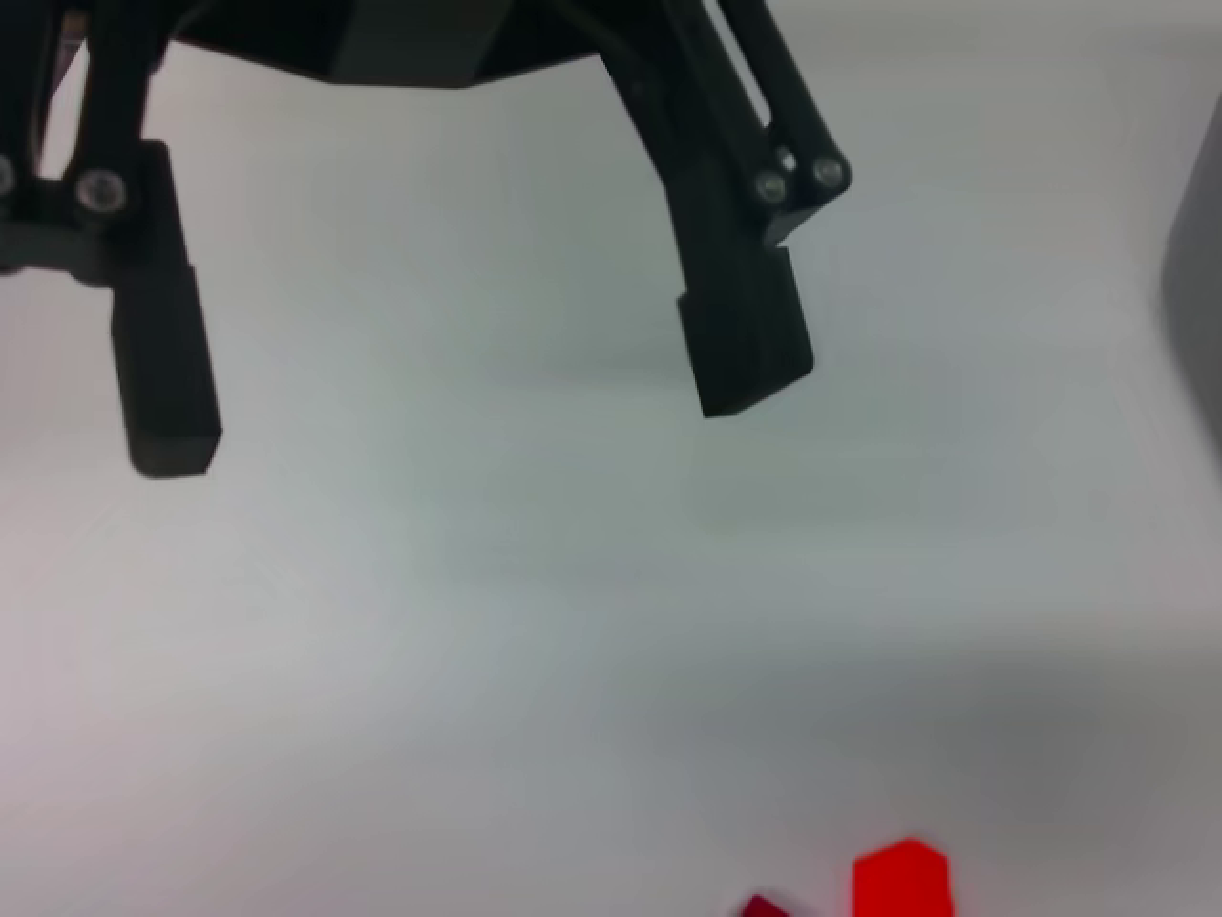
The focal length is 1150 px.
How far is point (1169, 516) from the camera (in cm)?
28.7
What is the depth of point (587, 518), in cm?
28.5
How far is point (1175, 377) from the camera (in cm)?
32.4
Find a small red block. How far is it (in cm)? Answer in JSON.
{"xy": [898, 885], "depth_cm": 22.0}
